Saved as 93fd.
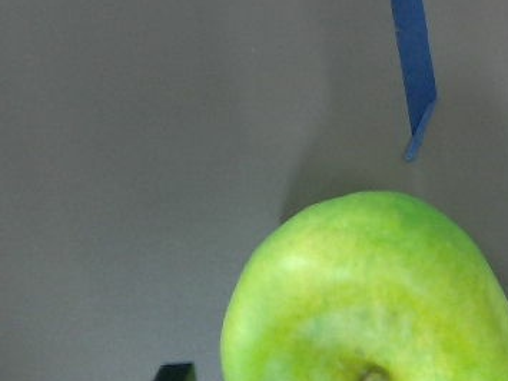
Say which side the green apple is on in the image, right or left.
Right

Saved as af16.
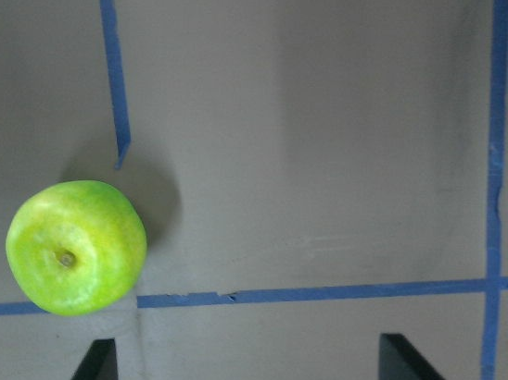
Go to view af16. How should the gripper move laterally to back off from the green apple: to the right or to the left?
Right

